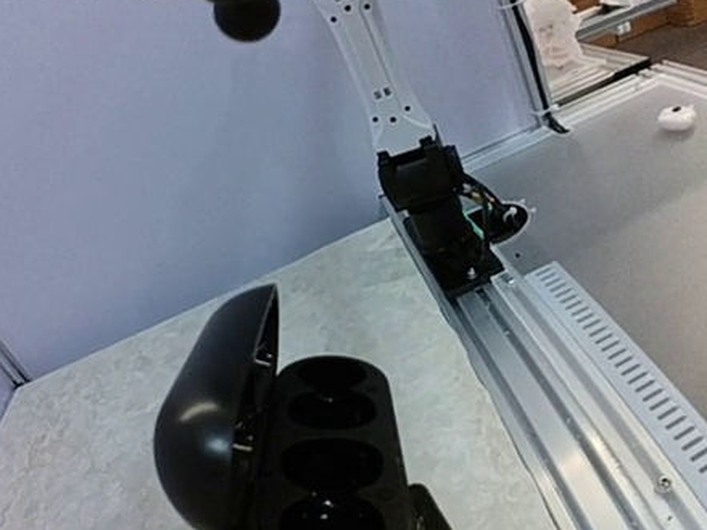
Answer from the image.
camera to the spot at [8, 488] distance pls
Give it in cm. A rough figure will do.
58 cm
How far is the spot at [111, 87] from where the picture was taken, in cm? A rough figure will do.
69 cm
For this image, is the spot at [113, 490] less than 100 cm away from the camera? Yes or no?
yes
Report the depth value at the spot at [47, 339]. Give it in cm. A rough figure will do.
86 cm
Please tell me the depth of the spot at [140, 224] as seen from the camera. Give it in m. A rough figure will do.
0.79 m
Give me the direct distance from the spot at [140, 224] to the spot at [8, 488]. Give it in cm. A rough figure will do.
44 cm
